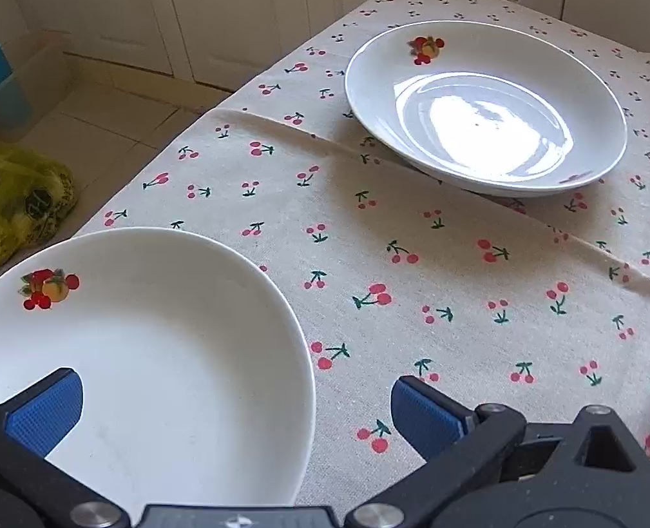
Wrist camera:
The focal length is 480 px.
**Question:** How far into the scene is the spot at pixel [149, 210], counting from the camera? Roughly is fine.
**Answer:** Relative to the camera, the spot at pixel [149, 210] sits at a depth of 26 cm.

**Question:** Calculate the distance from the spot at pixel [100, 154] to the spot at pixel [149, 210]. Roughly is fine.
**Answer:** Measured point to point, the spot at pixel [100, 154] and the spot at pixel [149, 210] are 107 cm apart.

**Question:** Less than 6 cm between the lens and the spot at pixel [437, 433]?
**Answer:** no

